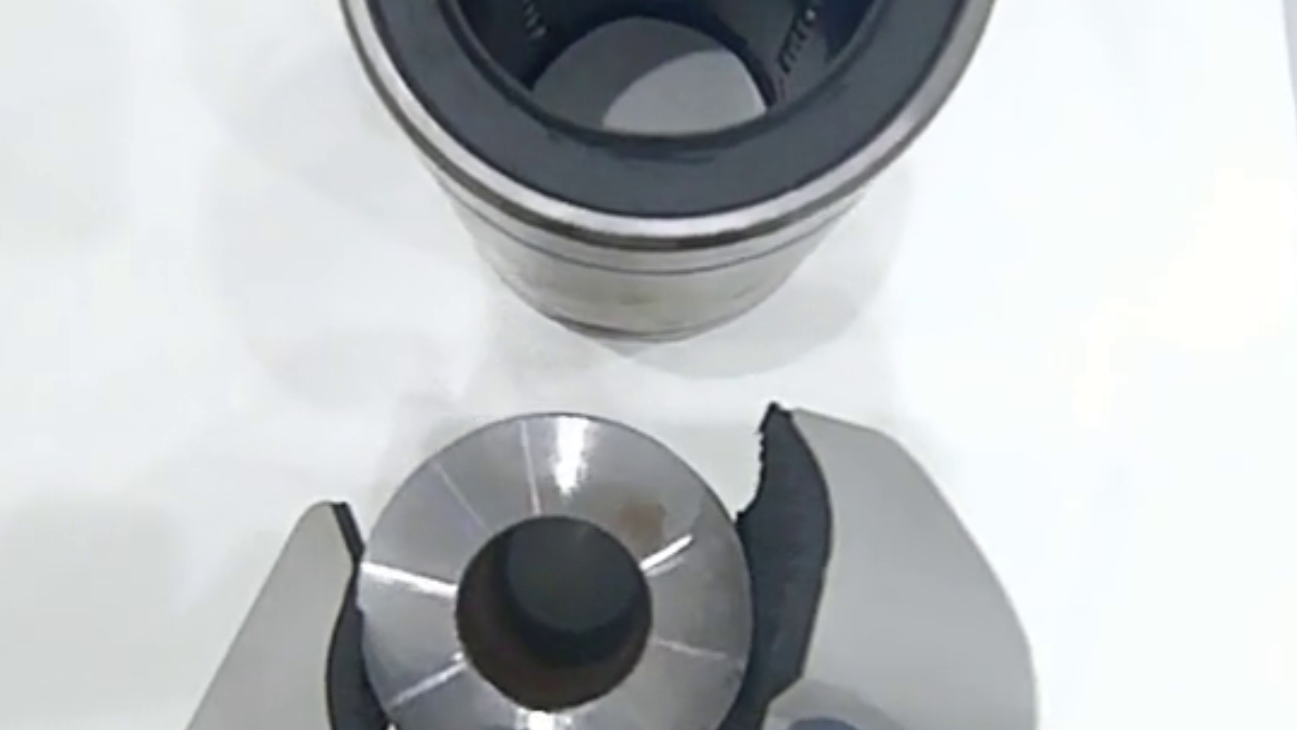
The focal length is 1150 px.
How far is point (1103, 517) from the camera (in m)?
0.153
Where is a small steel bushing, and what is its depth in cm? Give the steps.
Position in the image: (558, 611)
Edge pixels: (364, 631), (748, 589)
Size in pixels = sqrt((748 - 364)^2 + (631 - 589)^2) = 386 px
Real size ≈ 3.5 cm
Distance from the camera = focal length * real size / size in pixels = 1150 * 3.5 / 386 = 10.4 cm
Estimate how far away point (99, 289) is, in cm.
16.0
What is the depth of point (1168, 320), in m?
0.151
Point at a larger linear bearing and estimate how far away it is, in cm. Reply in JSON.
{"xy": [661, 231], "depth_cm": 8.6}
